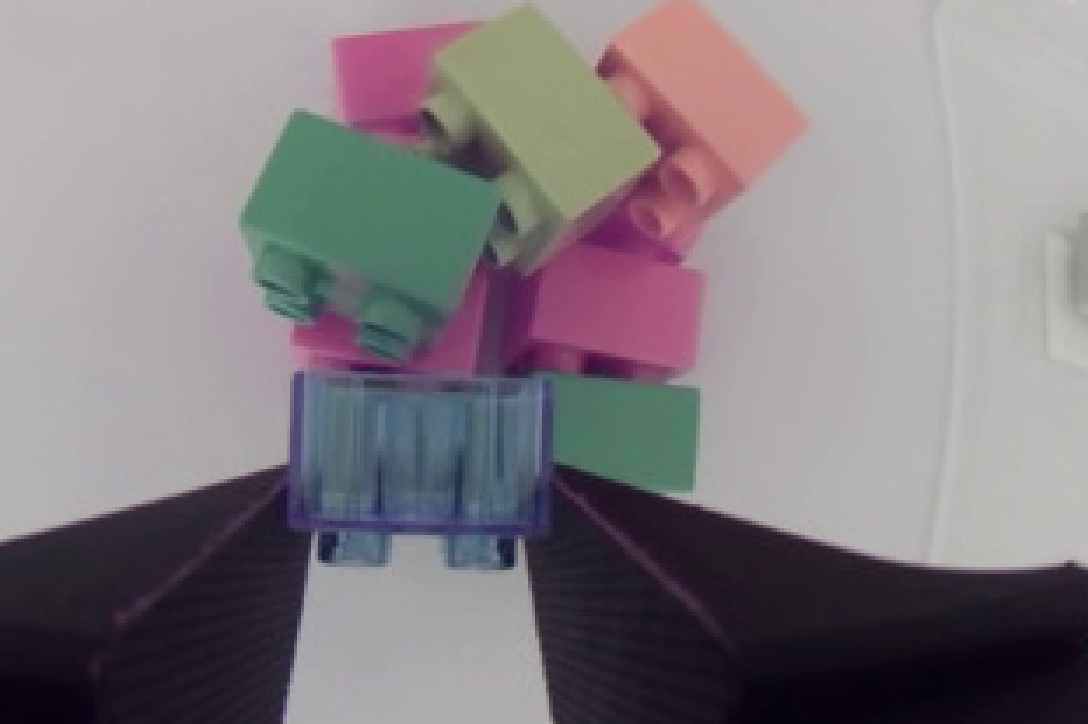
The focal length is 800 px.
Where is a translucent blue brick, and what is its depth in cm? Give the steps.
Location: (418, 449)
Edges: (291, 451), (550, 459)
Size in pixels = √((550 - 291)² + (459 - 451)²) = 259 px
Actual size ≈ 3.0 cm
Depth = focal length · actual size / size in pixels = 800 · 3.0 / 259 = 9.3 cm
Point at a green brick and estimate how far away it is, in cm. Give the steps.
Location: (365, 218)
Edges: (254, 194), (467, 283)
Size in pixels = √((467 - 254)² + (283 - 194)²) = 231 px
Actual size ≈ 3.1 cm
Depth = focal length · actual size / size in pixels = 800 · 3.1 / 231 = 10.7 cm
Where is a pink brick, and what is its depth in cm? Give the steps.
Location: (606, 323)
Edges: (599, 372), (611, 250)
Size in pixels = √((611 - 599)² + (372 - 250)²) = 123 px
Actual size ≈ 2.2 cm
Depth = focal length · actual size / size in pixels = 800 · 2.2 / 123 = 14.3 cm
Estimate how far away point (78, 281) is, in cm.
16.2
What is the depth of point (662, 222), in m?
0.134
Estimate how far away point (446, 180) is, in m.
0.108
